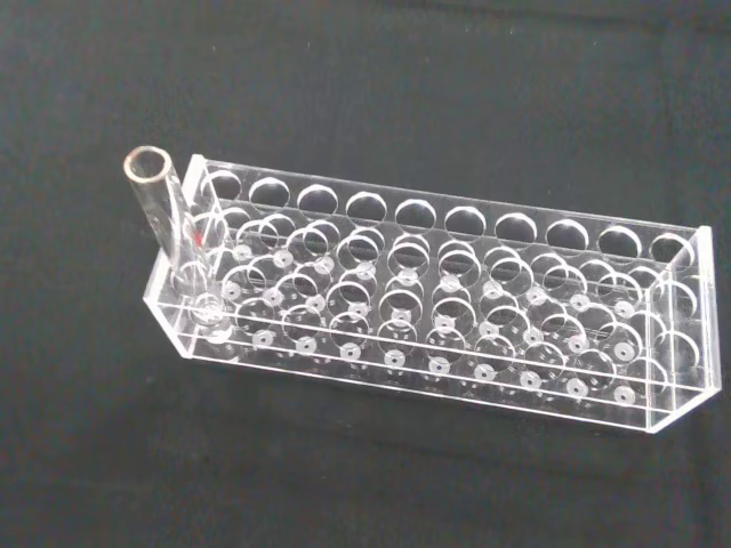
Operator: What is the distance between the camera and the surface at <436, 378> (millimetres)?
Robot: 367
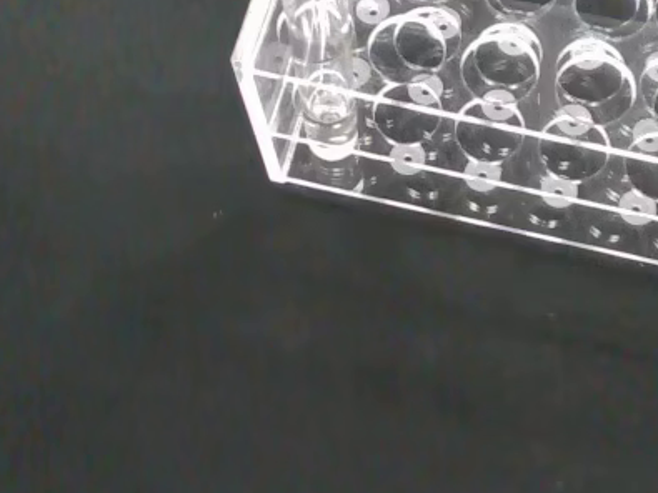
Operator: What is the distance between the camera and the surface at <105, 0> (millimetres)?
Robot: 349
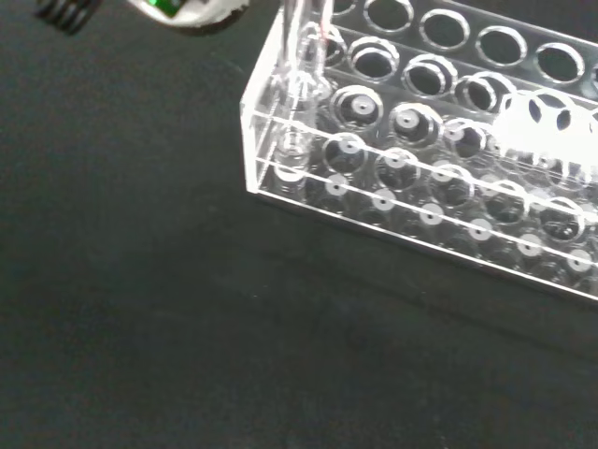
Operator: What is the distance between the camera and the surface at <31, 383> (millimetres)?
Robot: 242
